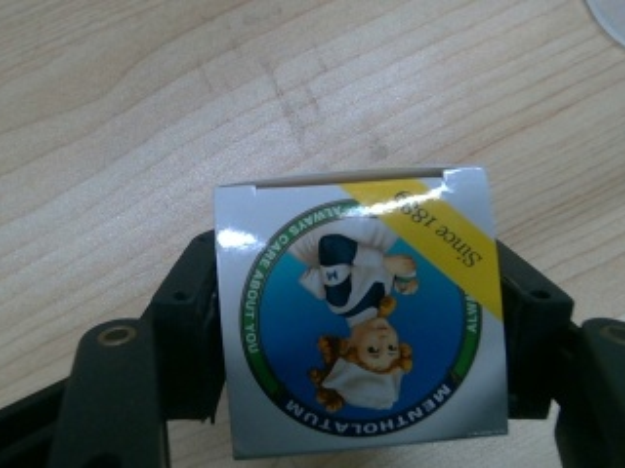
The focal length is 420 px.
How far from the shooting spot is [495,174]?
132mm

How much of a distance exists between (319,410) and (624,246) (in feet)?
0.39

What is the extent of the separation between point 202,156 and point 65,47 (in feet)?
0.17

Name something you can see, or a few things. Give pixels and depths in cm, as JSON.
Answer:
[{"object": "small white Mentholatum box", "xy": [360, 312], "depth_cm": 6.6}]

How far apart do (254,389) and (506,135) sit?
0.11m

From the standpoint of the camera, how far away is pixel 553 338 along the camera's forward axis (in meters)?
0.07

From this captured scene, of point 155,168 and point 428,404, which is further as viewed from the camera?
point 155,168

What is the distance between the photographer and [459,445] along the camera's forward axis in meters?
0.13

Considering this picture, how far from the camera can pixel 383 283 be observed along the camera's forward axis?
0.07 metres

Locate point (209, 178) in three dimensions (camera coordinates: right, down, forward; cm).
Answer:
(-3.1, -1.7, 12.6)

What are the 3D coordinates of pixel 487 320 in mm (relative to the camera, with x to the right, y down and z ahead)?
(28, 14, 68)

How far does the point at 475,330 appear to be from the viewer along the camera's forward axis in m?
0.07

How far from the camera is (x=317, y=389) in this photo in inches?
2.60

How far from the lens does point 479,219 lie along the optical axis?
68 millimetres

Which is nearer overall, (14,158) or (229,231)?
(229,231)

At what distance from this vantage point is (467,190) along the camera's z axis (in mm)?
67

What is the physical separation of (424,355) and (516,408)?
0.03 meters
